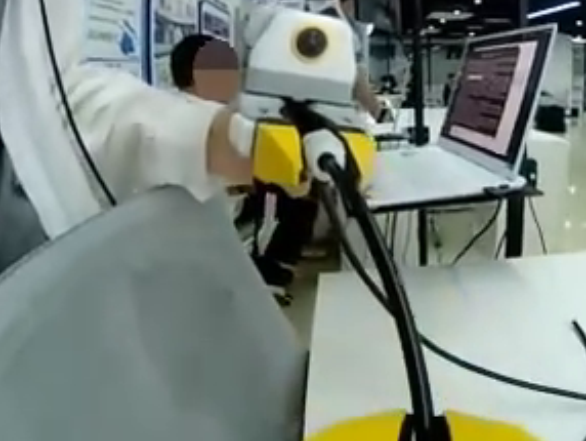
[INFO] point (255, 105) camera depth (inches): 10.9
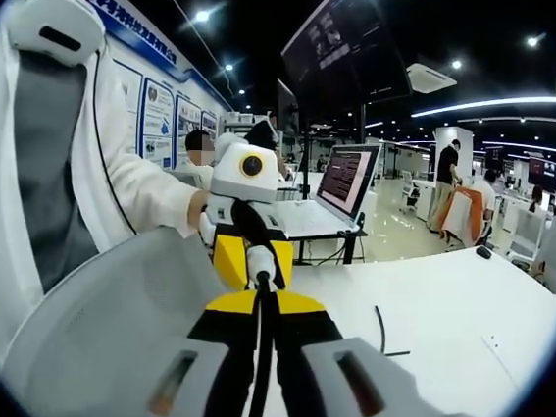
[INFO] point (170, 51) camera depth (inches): 71.3
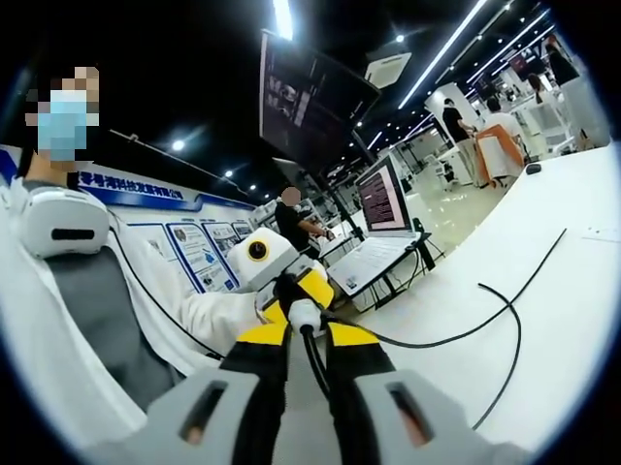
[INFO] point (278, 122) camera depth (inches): 27.0
